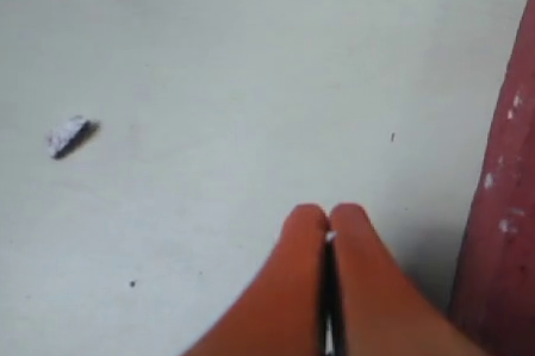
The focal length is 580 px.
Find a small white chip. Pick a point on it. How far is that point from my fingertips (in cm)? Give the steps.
Where the fingertips would meet: at (328, 251), depth ≈ 12.0 cm
Small white chip: at (67, 137), depth ≈ 17.9 cm
Forward = object depth − fingertip depth = 17.9 − 12.0 = 5.9 cm
Right of the fingertips ≈ -7.8 cm
Down from the fingertips ≈ -1.9 cm
Total distance = √(forward² + right² + down²) = √(5.9² + (-7.8)² + (-1.9)²) = 10.0 cm
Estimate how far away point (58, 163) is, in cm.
17.7
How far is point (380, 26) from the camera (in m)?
0.184
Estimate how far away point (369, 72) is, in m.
0.179
